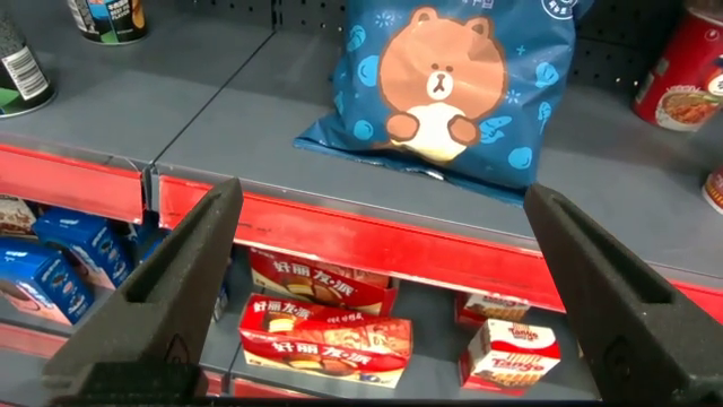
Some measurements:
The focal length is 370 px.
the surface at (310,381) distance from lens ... 57.6cm
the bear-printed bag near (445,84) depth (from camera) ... 26.0cm
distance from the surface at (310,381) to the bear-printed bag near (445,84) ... 49.7cm
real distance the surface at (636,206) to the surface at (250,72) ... 37.9cm
